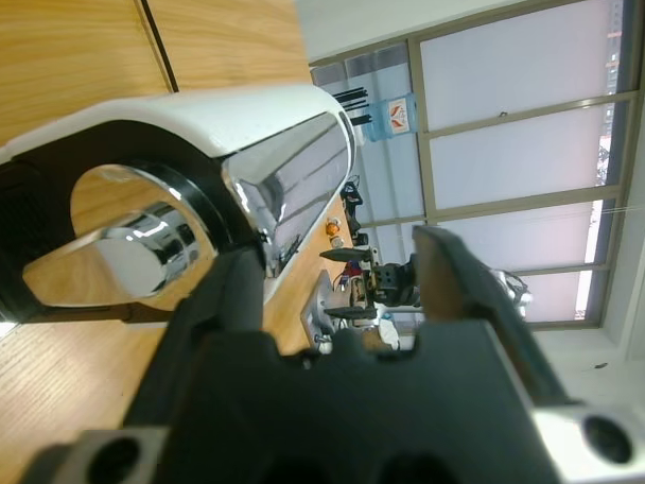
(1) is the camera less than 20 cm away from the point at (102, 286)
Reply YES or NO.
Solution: YES
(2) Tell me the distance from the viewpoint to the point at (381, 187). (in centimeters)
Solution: 278.4 cm
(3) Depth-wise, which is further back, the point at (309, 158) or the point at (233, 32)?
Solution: The point at (233, 32)
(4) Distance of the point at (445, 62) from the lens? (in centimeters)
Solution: 233.1 cm
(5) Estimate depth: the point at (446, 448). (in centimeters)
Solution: 3.9 cm
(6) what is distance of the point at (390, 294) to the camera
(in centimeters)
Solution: 44.5 cm
